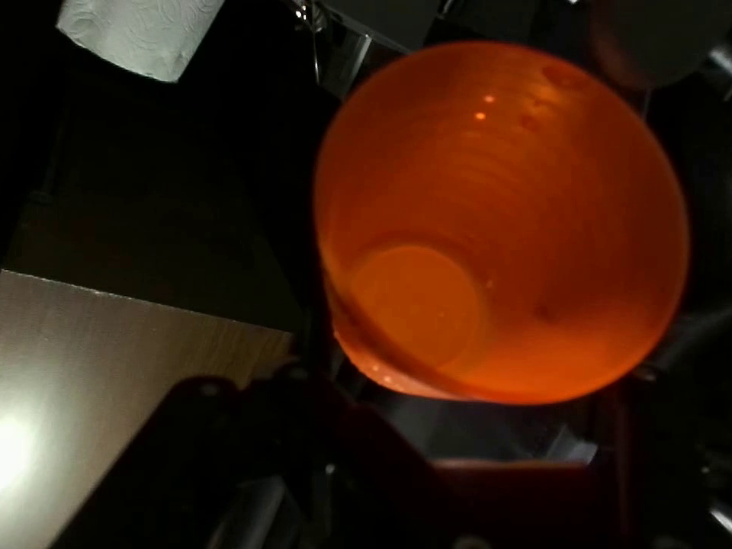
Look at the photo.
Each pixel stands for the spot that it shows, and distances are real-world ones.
The vector from the spot at (x=94, y=268) to the spot at (x=142, y=27) has a length of 26.3 centimetres.
The segment joining the spot at (x=343, y=476) and the spot at (x=609, y=36) has a length of 9.8 centimetres.
Along the camera's viewing axis, the spot at (x=94, y=47) is 51.8 centimetres out.
The spot at (x=609, y=36) appears at a camera distance of 11.4 centimetres.
Between the spot at (x=551, y=319) and the spot at (x=507, y=451), the one lying at greater depth is the spot at (x=507, y=451).
Going straight from the spot at (x=94, y=47) to the spot at (x=507, y=451) covers 50.3 centimetres.
Looking at the spot at (x=94, y=268) and the spot at (x=343, y=476), the camera sits closer to the spot at (x=343, y=476).
The distance between the lens and the spot at (x=142, y=27) is 51.7 centimetres.
